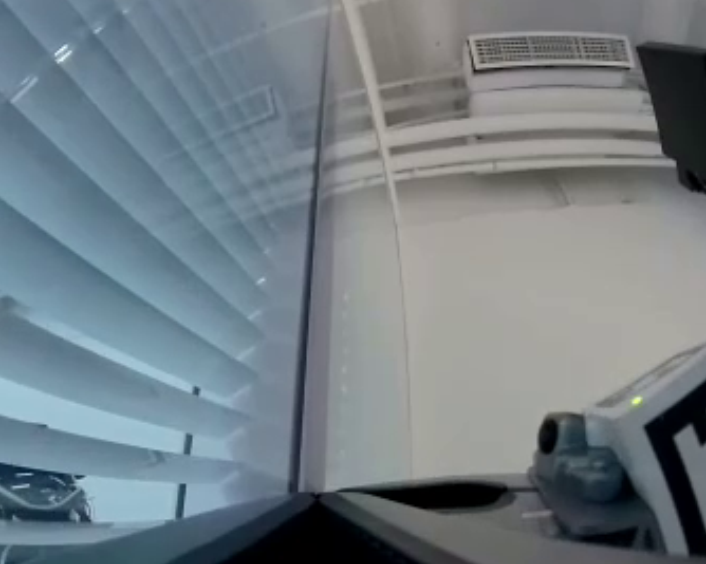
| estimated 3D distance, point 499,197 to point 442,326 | 1.1m. |
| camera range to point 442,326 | 1.7m. |
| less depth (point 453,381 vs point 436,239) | Point 453,381. |
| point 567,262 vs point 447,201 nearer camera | Point 567,262. |
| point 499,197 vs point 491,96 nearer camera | Point 491,96. |
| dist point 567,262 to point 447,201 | 0.9m. |
